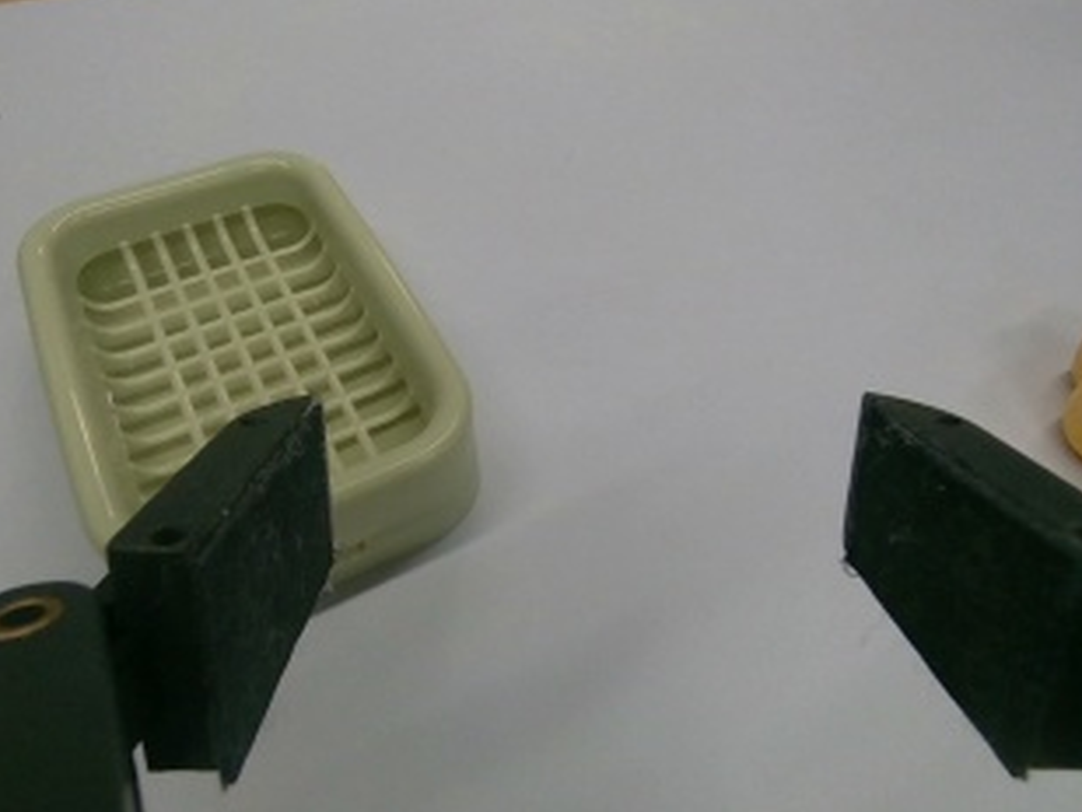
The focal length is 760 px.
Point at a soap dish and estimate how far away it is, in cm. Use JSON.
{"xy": [243, 337], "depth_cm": 20.6}
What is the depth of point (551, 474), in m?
0.20
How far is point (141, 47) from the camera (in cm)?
31.6
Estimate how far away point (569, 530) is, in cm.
18.8
